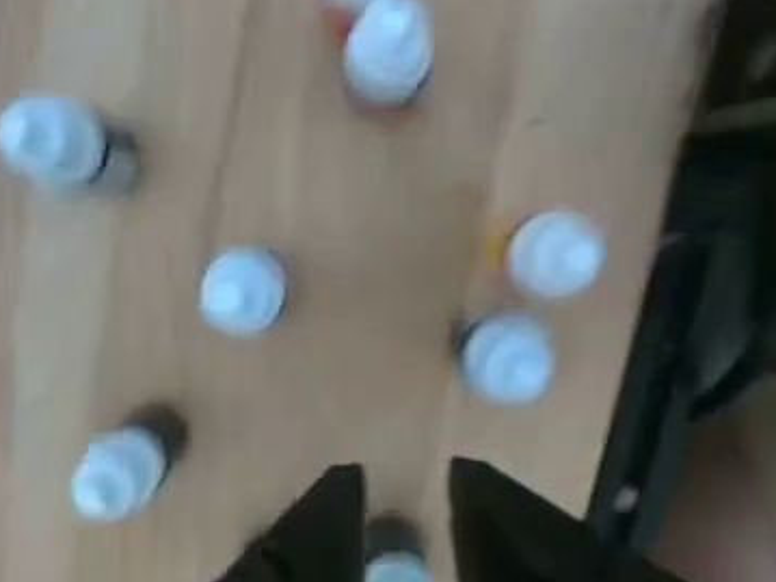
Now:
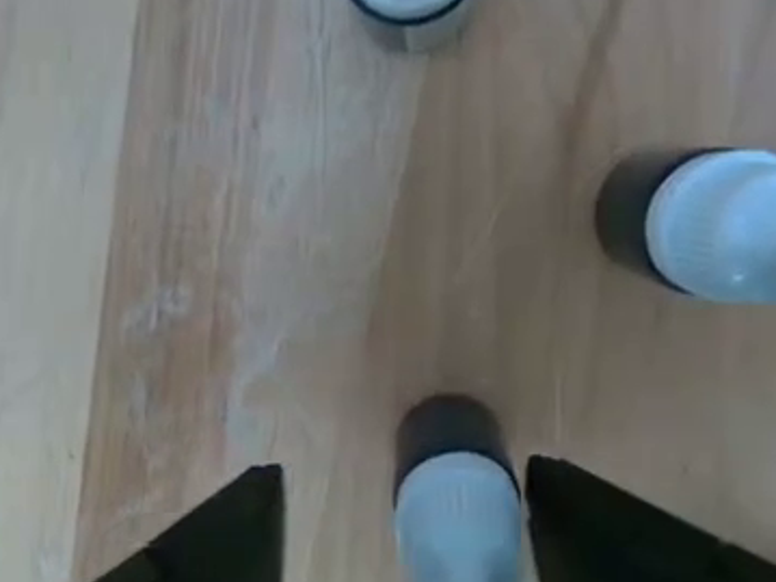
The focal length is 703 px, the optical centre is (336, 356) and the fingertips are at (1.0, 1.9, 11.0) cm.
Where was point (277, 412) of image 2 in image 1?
[45, 418]
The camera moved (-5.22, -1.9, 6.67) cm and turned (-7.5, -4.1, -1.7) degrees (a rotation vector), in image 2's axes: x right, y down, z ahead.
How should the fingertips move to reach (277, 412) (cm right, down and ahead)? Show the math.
In image 1: (45, 418)
Lens distortion: small
Corrected for the turn = (45, 418) rotated by (7.5, 4.1, 1.7) degrees = (103, 318)
Shift in x = 103 - 277 = -174 px
Pixels from centre = 103 - 336 = -233 px
Depth = (focal length × move right - pixels from centre × move ahead) / shift = (703 × (-5.22) - (-233) × 6.67) / (-174) = (-3669.66 - (-1554.11)) / (-174) = -2115.55 / (-174) = 12.2 cm
Right of the camera = (x - centre x) × depth / focal length = (277 - 336) × 12.2 / 703 = -1.0 cm
Down from the camera = (y - centre y) × depth / focal length = (412 - 356) × 12.2 / 703 = 1.0 cm
From the fingertips = (right, down, depth) - fingertips = (-1.0, 1.0, 12.2) - (1.0, 1.9, 11.0) = (-2.0, -0.9, 1.2) cm
Would the fingertips close on that exact spot? maybe
